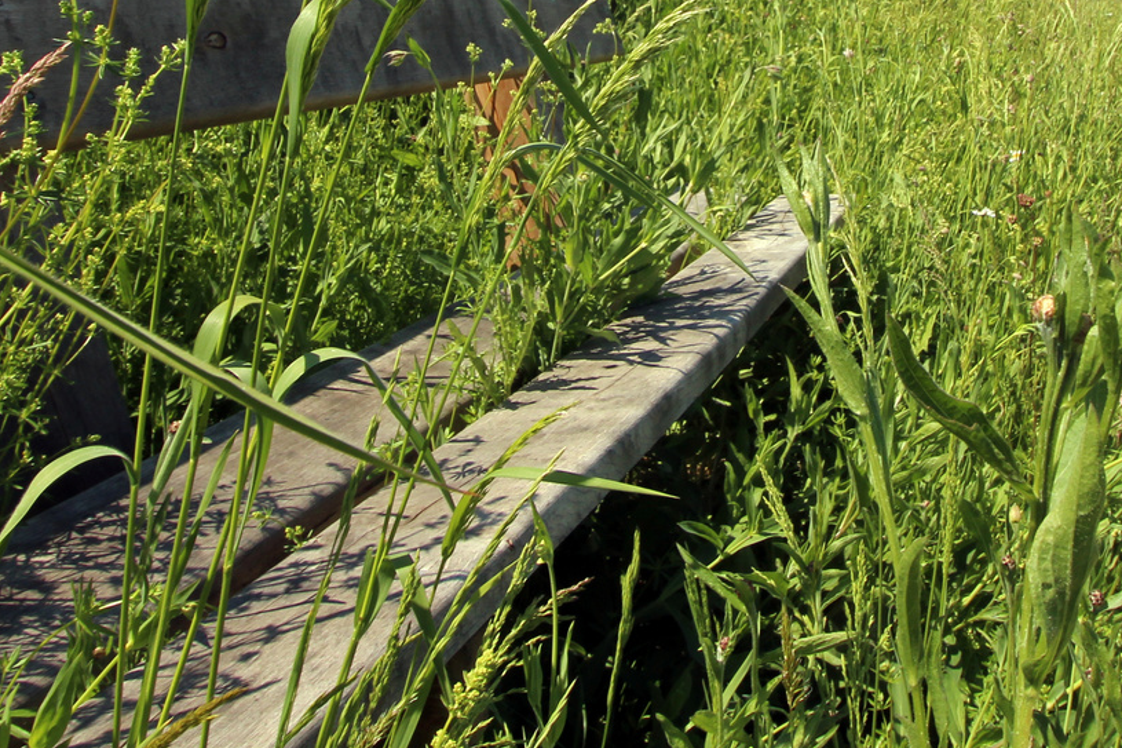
* **the broad green leaf at (1063, 544) width (real) (inches):** 1
* **the broad green leaf at (1063, 544) depth (from camera) (inches):** 25
